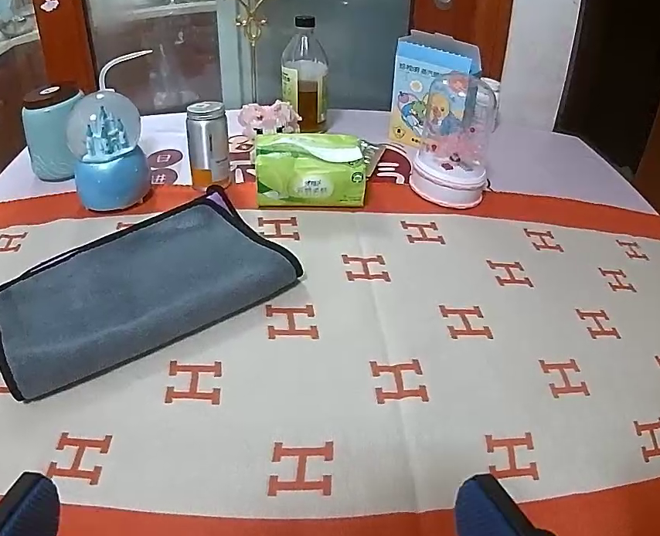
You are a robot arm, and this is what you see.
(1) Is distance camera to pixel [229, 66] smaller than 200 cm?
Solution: yes
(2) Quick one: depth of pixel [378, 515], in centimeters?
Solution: About 30 cm from the camera.
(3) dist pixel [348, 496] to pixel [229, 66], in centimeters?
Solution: That's roughly 81 cm.
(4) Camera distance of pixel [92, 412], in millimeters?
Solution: 343 mm from the camera.
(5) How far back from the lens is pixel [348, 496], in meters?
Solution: 0.31 m from the camera.
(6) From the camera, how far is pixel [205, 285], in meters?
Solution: About 0.45 m from the camera.
